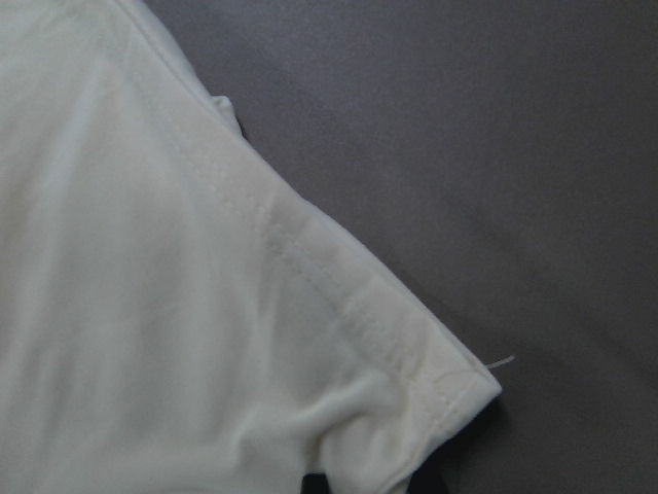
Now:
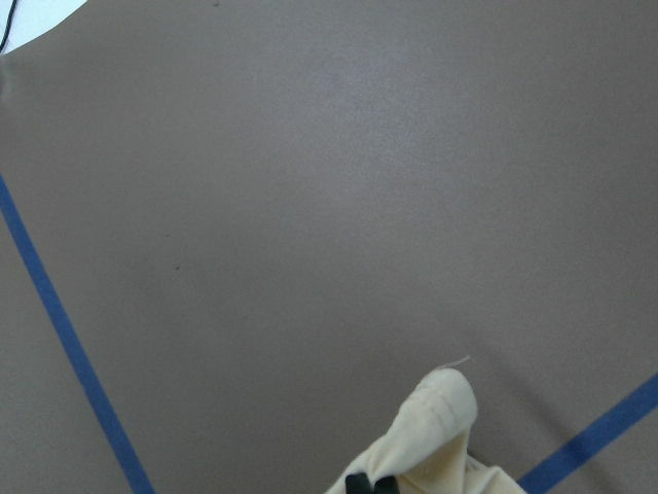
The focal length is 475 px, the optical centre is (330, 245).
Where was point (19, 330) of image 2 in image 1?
out of view
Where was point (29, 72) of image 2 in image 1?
out of view
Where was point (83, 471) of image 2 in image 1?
out of view
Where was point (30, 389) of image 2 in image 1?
out of view
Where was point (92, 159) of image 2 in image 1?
out of view
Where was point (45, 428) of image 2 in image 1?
out of view
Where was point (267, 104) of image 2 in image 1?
out of view
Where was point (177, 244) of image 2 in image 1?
out of view
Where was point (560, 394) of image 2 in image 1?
out of view
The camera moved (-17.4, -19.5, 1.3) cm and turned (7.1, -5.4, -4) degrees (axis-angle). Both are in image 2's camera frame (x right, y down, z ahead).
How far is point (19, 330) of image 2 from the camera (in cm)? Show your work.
Same point in image 1: out of view, so can't triangulate
Depth ≈ 27.9 cm
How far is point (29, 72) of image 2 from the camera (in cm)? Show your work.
Same point in image 1: out of view, so can't triangulate
Depth ≈ 33.2 cm
